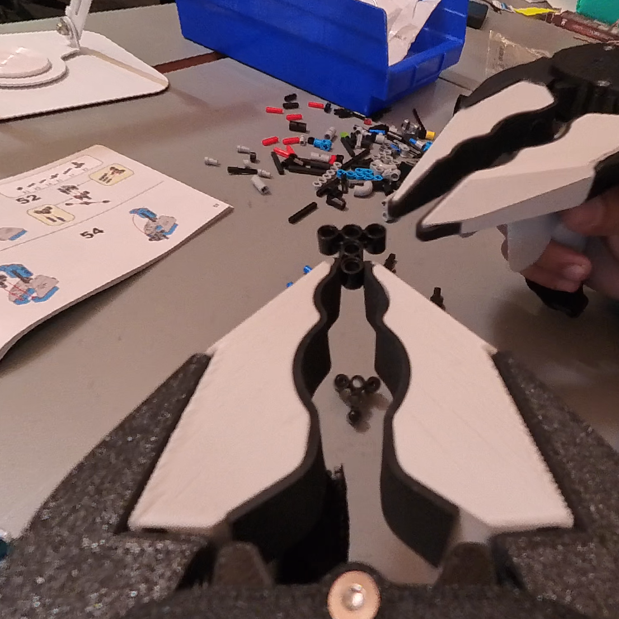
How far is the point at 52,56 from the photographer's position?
0.46m

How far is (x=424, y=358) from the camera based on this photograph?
0.301ft

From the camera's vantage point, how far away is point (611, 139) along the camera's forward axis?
0.508ft

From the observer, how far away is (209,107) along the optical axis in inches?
17.47

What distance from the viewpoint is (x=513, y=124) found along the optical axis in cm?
17.8

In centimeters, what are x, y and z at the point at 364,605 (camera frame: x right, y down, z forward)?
(0.7, 3.4, 5.2)

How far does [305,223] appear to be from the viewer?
0.33 m

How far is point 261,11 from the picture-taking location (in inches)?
18.40

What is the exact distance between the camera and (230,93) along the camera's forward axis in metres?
0.47

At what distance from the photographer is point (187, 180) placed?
355mm

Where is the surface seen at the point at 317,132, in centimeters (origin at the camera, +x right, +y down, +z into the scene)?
(1.4, -17.0, 43.5)
